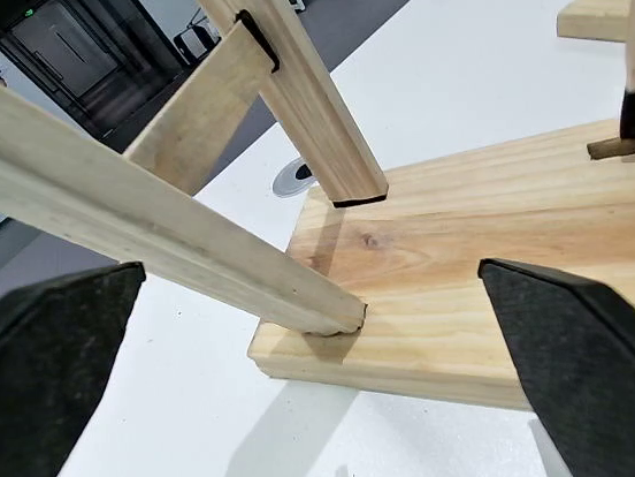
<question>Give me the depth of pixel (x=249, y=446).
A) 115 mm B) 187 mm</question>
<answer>B</answer>
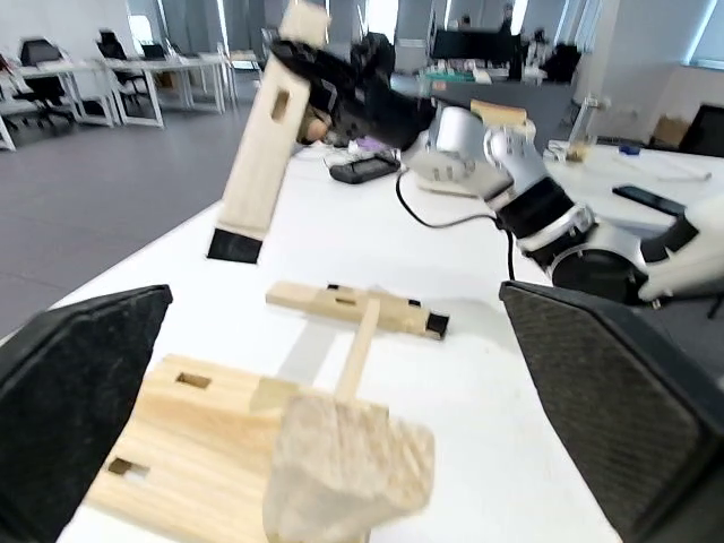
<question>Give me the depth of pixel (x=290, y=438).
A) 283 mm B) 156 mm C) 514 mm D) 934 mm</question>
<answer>B</answer>
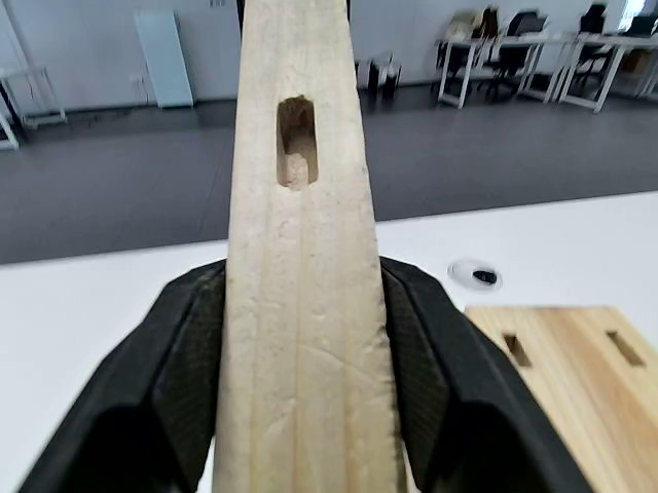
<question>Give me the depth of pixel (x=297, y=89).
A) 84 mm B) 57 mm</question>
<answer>A</answer>
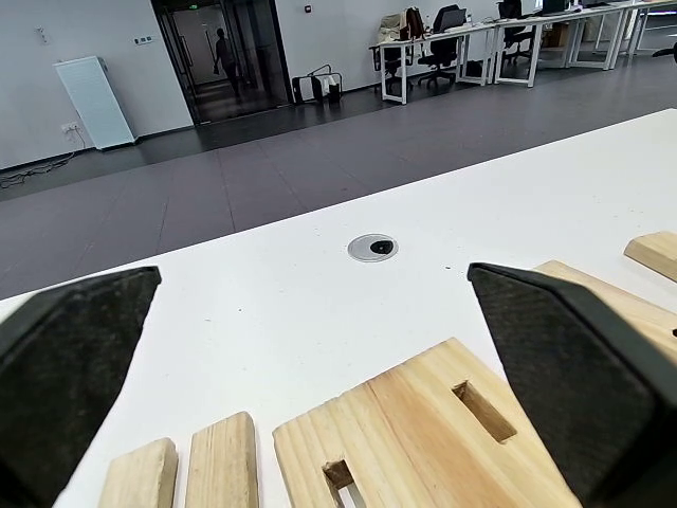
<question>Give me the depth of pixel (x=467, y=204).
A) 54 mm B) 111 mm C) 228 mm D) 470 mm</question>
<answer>D</answer>
